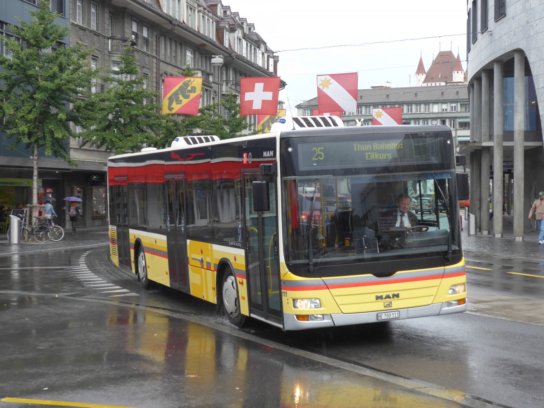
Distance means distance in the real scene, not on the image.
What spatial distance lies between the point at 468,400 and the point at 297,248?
273cm

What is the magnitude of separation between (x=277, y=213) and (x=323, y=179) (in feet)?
2.18

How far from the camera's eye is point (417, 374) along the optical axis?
23.4 ft

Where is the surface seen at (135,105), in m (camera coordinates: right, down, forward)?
(-6.66, -4.82, 35.62)

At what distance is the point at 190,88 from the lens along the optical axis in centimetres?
2572

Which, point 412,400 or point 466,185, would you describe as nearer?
point 412,400

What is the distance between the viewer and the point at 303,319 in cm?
816

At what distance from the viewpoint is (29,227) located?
29.9 metres

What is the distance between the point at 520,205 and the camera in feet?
90.8

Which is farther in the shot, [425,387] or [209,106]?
[209,106]

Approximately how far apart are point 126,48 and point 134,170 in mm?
22976

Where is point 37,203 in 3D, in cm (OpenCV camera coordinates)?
(-1015, -1, 3153)

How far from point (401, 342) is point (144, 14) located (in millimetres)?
42376

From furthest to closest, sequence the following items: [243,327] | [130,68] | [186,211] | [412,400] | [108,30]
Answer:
[108,30], [130,68], [186,211], [243,327], [412,400]

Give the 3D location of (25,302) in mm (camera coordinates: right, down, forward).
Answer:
(-4293, 1710, 12695)

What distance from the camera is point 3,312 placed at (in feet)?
37.7

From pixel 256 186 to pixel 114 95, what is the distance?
27470 mm

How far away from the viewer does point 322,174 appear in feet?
27.0

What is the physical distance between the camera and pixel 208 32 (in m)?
62.0

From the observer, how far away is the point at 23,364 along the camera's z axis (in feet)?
25.6

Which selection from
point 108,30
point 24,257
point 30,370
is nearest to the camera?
point 30,370

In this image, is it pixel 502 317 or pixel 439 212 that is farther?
pixel 502 317

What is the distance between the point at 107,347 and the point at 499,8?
85.7 ft
